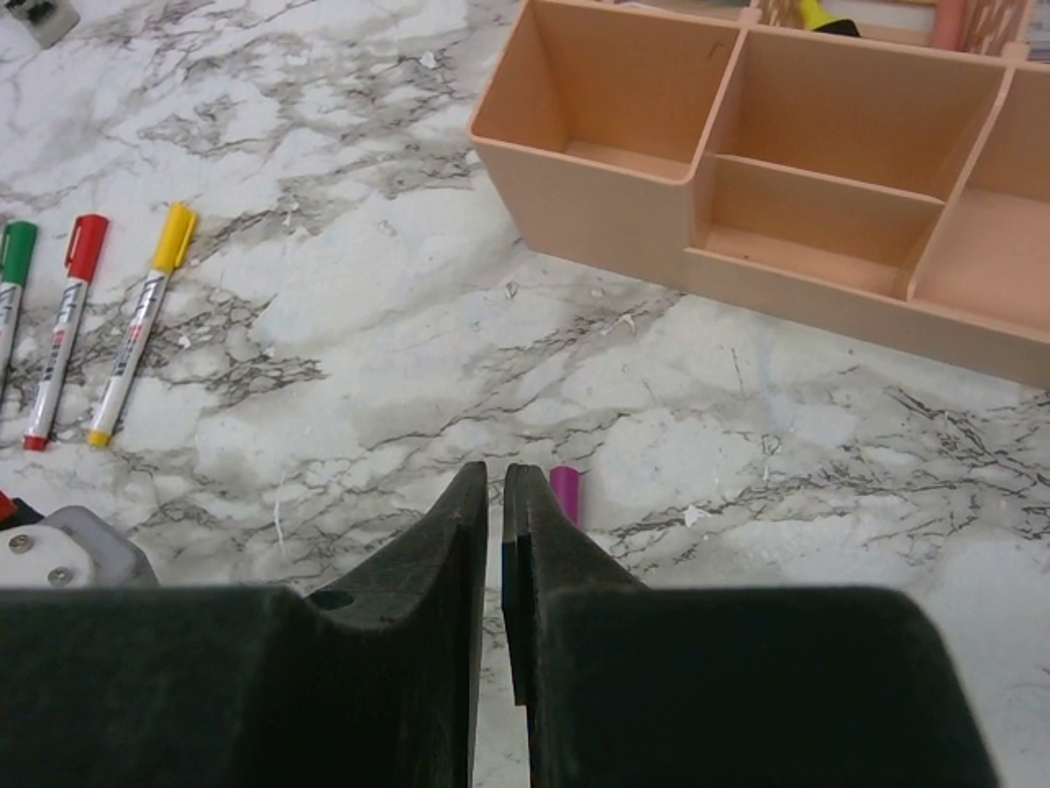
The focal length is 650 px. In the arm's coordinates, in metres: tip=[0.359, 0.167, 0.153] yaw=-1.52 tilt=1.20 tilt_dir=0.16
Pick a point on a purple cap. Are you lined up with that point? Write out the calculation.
Purple cap: at (563, 476)
Spot straight below the gripper: (592, 532)
Gap right in the picture ≈ -0.009 m
Gap up in the picture ≈ 0.022 m
Picture right, in the arm's axes = (cos(yaw), sin(yaw)) = (cos(-1.52), sin(-1.52)) = (0.051, -0.999)
Picture up, in the arm's axes = (-sin(yaw), cos(yaw)) = (0.999, 0.051)
Move = gap right × picture right + gap up × picture up = -0.009 × (0.051, -0.999) + 0.022 × (0.999, 0.051) = (0.022, 0.010) m
Goal = tip + move = (0.359, 0.167) + (0.022, 0.010) = (0.381, 0.177) m
Length of the move = √(0.022² + 0.010²) = 0.024 m
Lined up (within 0.02 m)? 0.024 ≥ 0.02, so no
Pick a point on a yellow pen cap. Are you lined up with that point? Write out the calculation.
Yellow pen cap: at (181, 222)
Spot straight below the gripper: (592, 532)
Gap right in the picture ≈ -0.222 m
Gap up in the picture ≈ 0.177 m
Picture right, in the arm's axes = (cos(yaw), sin(yaw)) = (cos(-1.52), sin(-1.52)) = (0.051, -0.999)
Picture up, in the arm's axes = (-sin(yaw), cos(yaw)) = (0.999, 0.051)
Move = gap right × picture right + gap up × picture up = -0.222 × (0.051, -0.999) + 0.177 × (0.999, 0.051) = (0.166, 0.231) m
Goal = tip + move = (0.359, 0.167) + (0.166, 0.231) = (0.525, 0.398) m
Length of the move = √(0.166² + 0.231²) = 0.284 m
Lined up (within 0.02 m)? 0.284 ≥ 0.02, so no
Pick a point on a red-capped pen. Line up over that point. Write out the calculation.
Red-capped pen: at (89, 230)
Spot straight below the gripper: (592, 532)
Gap right in the picture ≈ -0.286 m
Gap up in the picture ≈ 0.181 m
Picture right, in the arm's axes = (cos(yaw), sin(yaw)) = (cos(-1.52), sin(-1.52)) = (0.051, -0.999)
Picture up, in the arm's axes = (-sin(yaw), cos(yaw)) = (0.999, 0.051)
Move = gap right × picture right + gap up × picture up = -0.286 × (0.051, -0.999) + 0.181 × (0.999, 0.051) = (0.166, 0.295) m
Goal = tip + move = (0.359, 0.167) + (0.166, 0.295) = (0.525, 0.462) m
Length of the move = √(0.166² + 0.295²) = 0.338 m
Lined up before moving (within 0.02 m)? 0.338 ≥ 0.02, so no
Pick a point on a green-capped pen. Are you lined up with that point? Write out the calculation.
Green-capped pen: at (20, 233)
Spot straight below the gripper: (592, 532)
Gap right in the picture ≈ -0.339 m
Gap up in the picture ≈ 0.186 m
Picture right, in the arm's axes = (cos(yaw), sin(yaw)) = (cos(-1.52), sin(-1.52)) = (0.051, -0.999)
Picture up, in the arm's axes = (-sin(yaw), cos(yaw)) = (0.999, 0.051)
Move = gap right × picture right + gap up × picture up = -0.339 × (0.051, -0.999) + 0.186 × (0.999, 0.051) = (0.169, 0.348) m
Goal = tip + move = (0.359, 0.167) + (0.169, 0.348) = (0.528, 0.515) m
Length of the move = √(0.169² + 0.348²) = 0.387 m
Lined up (within 0.02 m)? 0.387 ≥ 0.02, so no
